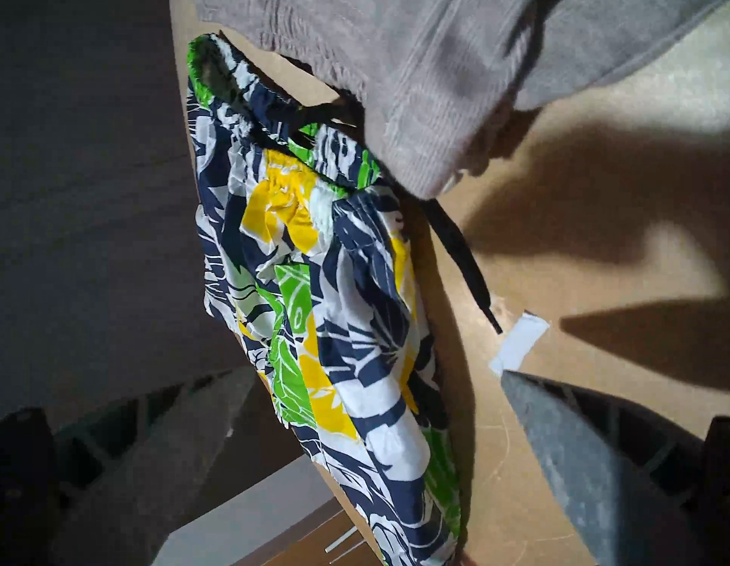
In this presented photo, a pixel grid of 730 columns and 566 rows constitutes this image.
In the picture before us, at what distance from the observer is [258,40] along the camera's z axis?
186mm

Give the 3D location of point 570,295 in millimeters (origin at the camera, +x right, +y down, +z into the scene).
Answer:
(73, 5, 125)

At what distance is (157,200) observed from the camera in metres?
1.060

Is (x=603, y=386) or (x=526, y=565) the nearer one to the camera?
(x=603, y=386)

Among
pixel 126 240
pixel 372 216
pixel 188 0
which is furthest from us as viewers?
pixel 126 240

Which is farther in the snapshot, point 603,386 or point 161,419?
point 603,386

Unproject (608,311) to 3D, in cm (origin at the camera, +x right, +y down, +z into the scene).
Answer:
(8.1, 1.0, 11.6)

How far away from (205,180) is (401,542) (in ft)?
1.356

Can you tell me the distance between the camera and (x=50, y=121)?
0.750 metres

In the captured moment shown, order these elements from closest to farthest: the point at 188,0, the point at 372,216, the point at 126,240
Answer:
the point at 372,216
the point at 188,0
the point at 126,240

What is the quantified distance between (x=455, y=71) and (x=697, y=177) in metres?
0.068

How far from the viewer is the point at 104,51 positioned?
0.730 meters

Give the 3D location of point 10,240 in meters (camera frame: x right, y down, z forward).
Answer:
(-0.953, -0.109, 0.852)

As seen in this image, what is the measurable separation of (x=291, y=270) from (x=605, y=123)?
8.84 inches

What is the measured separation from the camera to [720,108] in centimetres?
6.9

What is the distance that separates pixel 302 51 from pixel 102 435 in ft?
0.599

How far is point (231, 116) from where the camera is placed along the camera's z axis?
0.254 m

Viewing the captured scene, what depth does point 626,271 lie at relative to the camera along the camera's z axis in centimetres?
10.6

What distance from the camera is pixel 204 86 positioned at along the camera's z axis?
26.0 cm

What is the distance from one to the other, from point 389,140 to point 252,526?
59.61 inches

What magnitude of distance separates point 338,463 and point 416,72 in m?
0.376

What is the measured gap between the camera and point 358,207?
15.7 cm

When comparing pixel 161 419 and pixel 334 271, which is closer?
pixel 161 419
